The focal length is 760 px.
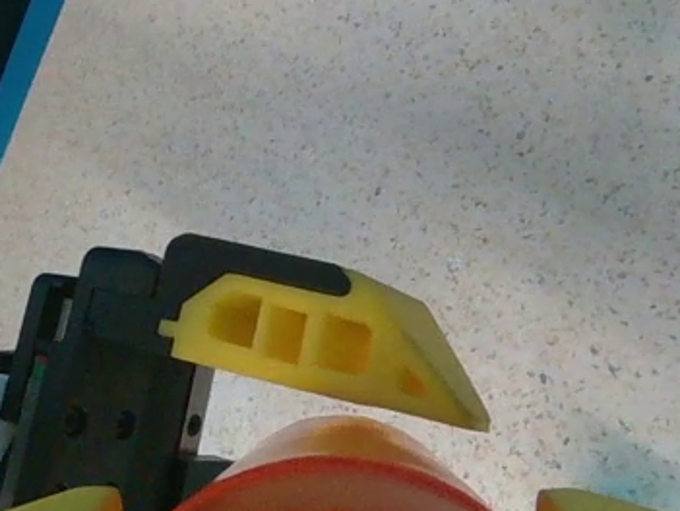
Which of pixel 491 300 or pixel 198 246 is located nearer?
pixel 198 246

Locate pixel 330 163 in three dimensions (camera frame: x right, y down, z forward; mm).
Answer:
(-6, -54, 445)

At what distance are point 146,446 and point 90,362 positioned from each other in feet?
0.090

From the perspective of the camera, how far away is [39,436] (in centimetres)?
16.2

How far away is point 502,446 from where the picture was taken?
1.175 feet

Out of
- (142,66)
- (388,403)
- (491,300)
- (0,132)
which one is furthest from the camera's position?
(0,132)

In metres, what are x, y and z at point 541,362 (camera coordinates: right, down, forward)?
(0.093, 0.049, 0.353)

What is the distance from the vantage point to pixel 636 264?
0.335m

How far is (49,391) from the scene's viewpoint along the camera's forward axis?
0.538ft

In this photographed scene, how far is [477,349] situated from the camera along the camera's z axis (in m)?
0.373

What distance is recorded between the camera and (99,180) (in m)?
0.578

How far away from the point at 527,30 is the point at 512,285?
0.130 meters

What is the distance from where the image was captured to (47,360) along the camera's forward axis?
6.65 inches

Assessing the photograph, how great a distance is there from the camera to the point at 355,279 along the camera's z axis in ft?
0.485

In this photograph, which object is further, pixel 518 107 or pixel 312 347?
pixel 518 107

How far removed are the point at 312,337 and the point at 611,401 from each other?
227mm

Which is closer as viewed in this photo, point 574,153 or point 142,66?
point 574,153

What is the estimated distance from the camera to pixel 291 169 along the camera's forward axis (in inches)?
18.23

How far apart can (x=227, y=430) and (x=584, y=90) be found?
0.913 ft

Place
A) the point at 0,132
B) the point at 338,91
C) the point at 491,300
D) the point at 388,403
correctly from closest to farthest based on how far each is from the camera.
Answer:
1. the point at 388,403
2. the point at 491,300
3. the point at 338,91
4. the point at 0,132

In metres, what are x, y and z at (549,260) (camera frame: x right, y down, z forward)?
(0.098, 0.002, 0.359)

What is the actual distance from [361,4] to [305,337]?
0.345 m

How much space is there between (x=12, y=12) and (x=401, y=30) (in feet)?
1.471
